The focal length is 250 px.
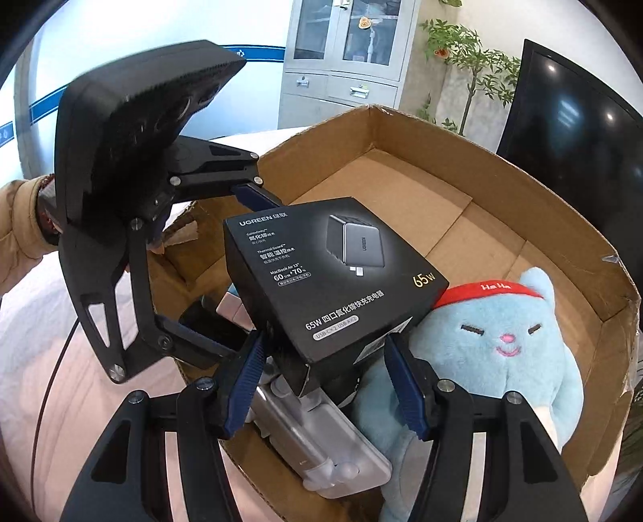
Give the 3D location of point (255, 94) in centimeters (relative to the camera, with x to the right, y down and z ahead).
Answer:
(-42.6, -111.8, 122.8)

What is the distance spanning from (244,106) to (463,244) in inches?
61.97

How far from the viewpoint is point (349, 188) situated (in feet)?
1.025

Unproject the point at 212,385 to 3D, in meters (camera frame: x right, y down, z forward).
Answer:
(-0.041, 0.042, 0.080)

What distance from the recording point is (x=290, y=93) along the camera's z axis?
120.7 centimetres

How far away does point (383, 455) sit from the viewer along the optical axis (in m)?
0.118

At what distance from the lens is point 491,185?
9.70 inches

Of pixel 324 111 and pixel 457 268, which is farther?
pixel 324 111

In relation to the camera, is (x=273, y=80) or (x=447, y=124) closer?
(x=447, y=124)

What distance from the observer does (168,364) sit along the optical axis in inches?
8.31

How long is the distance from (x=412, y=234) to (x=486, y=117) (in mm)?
1085

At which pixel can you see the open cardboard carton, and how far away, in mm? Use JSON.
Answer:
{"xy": [402, 133], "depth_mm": 305}

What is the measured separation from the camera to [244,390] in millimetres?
88

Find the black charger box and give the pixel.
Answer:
(321, 276)

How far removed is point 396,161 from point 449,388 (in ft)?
1.115

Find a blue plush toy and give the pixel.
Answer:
(502,345)

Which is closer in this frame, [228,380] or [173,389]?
[228,380]

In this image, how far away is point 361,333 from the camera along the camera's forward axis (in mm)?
105

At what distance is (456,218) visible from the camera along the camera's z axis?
0.265m

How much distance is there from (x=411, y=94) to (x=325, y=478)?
1.187 m
